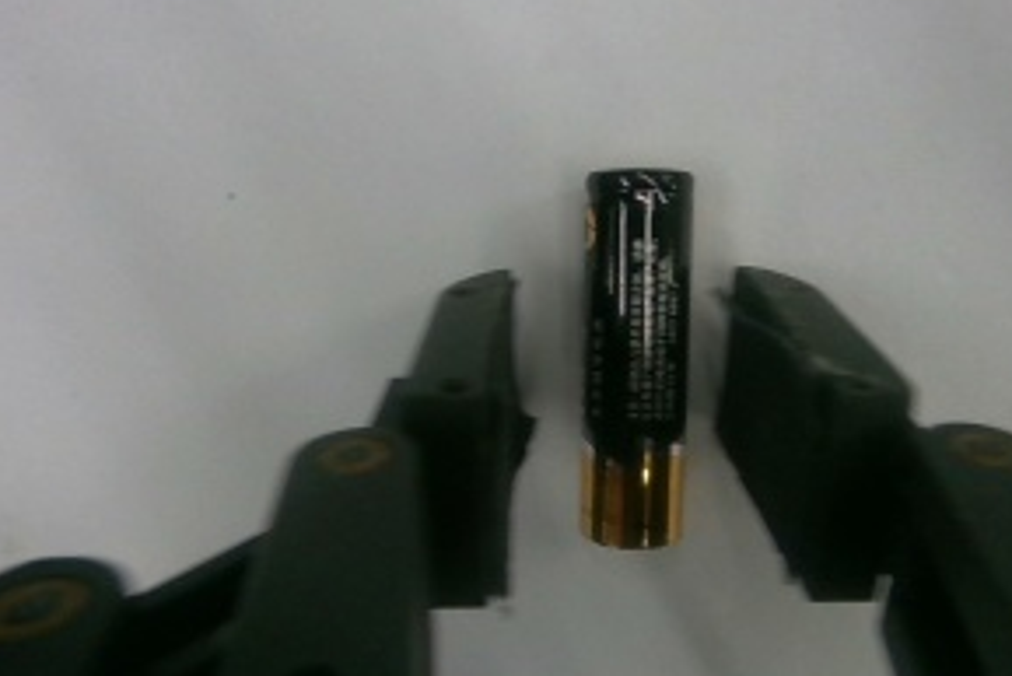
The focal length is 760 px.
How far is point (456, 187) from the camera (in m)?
0.107
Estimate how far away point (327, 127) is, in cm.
10.7
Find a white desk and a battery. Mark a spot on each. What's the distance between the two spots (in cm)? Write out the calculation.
White desk: pixel (176, 141), depth ~ 10.9 cm
Battery: pixel (632, 383), depth ~ 9.6 cm
Gap across the image ~ 7.3 cm
Depth gap = 10.9 - 9.6 = 1.3 cm
Total distance = sqrt(gap across the image**2 + depth gap**2) = sqrt(7.3**2 + 1.3**2) = 7.4 cm
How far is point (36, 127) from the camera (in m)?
0.110
